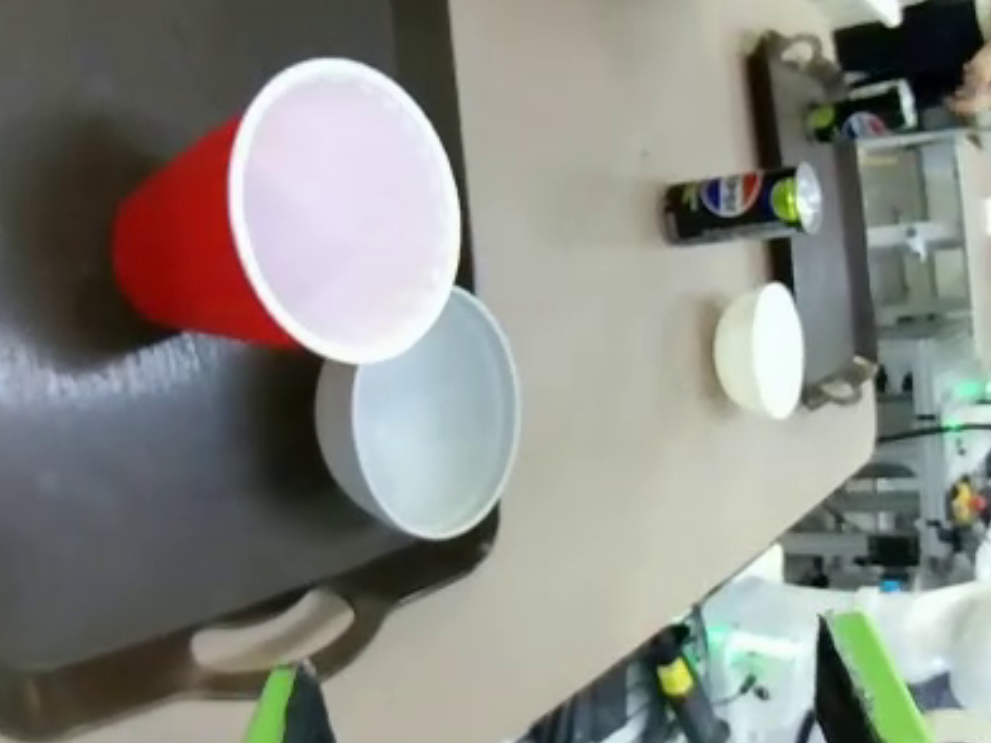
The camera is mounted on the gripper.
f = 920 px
the dark can seen at (774, 203) width = 4.7 cm
longest side of the dark can seen at (774, 203) = 12.4 cm
the white bowl seen at (415, 425) camera distance = 44.2 cm
the dark can seen at (774, 203)-the cup seen at (304, 228) closer to camera = the cup
